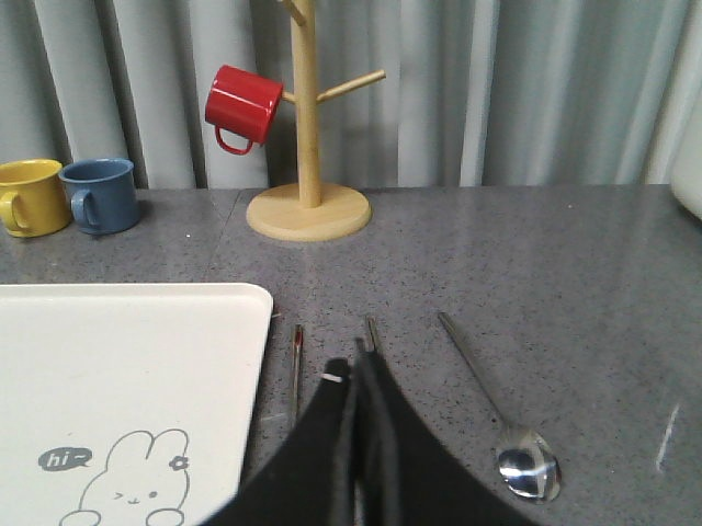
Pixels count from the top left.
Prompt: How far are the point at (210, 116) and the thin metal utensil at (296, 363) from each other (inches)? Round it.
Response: 12 inches

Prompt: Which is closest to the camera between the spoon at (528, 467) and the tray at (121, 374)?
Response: The spoon

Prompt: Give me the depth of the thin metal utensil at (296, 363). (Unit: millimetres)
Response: 412 millimetres

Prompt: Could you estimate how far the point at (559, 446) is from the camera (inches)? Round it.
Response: 14 inches

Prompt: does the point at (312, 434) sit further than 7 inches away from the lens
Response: No

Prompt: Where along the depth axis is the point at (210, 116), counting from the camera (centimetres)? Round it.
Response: 58 centimetres

